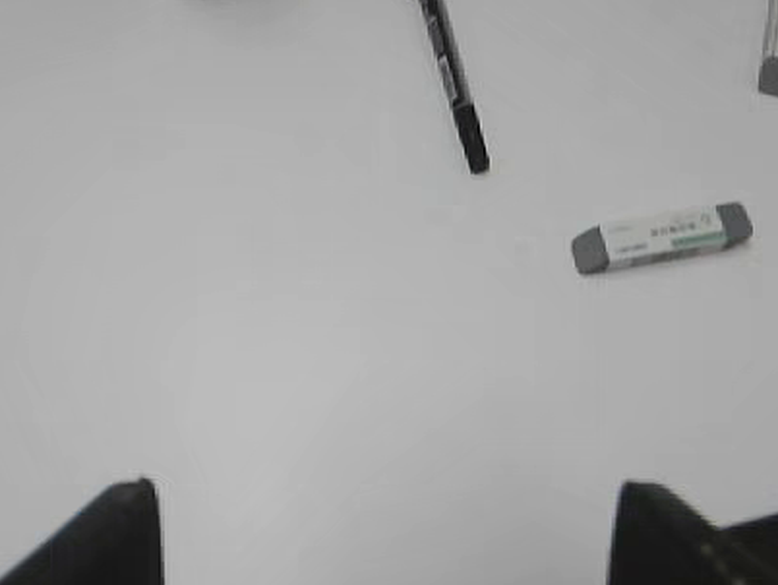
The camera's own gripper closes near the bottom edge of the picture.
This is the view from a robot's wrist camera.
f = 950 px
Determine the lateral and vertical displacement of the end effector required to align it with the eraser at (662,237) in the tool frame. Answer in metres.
right: 0.108m, down: 0.032m

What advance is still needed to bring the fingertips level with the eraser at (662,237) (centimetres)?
24.0cm

